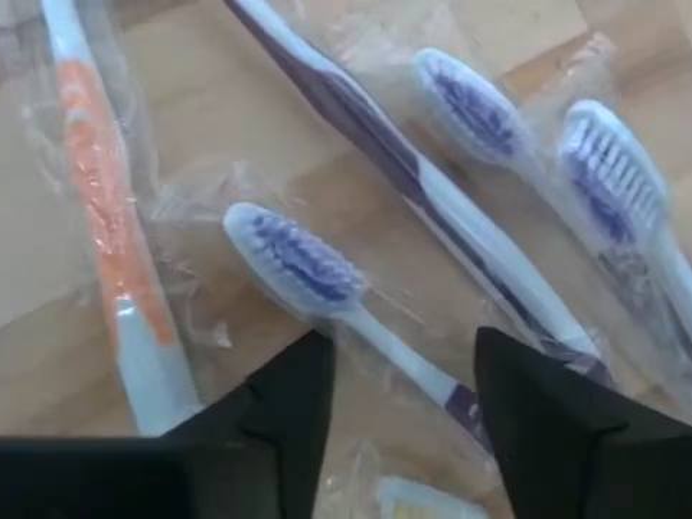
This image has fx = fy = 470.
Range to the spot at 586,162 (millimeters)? approximately 115 millimeters
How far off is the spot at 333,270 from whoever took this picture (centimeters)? approximately 10 centimeters
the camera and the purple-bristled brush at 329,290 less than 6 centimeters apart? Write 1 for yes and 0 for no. 0
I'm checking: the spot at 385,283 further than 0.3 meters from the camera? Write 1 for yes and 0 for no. 0
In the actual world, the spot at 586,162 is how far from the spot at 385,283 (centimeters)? approximately 6 centimeters
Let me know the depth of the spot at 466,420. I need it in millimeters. approximately 116 millimeters
